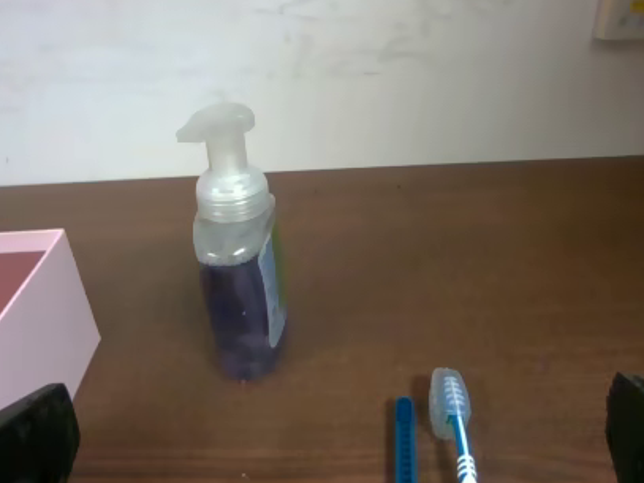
Do we move right or left to line up with the bottle at 236,241?
Left
Align with the toothbrush at 447,396: left or right?
Right
Approach-axis distance from fingertips to the toothbrush at 447,396, please. A rough figure will do. Don't use digits.
Fifteen centimetres
I need the approach-axis distance from the fingertips to the bottle at 236,241. A rough figure will do. Don't use digits.
Eighteen centimetres
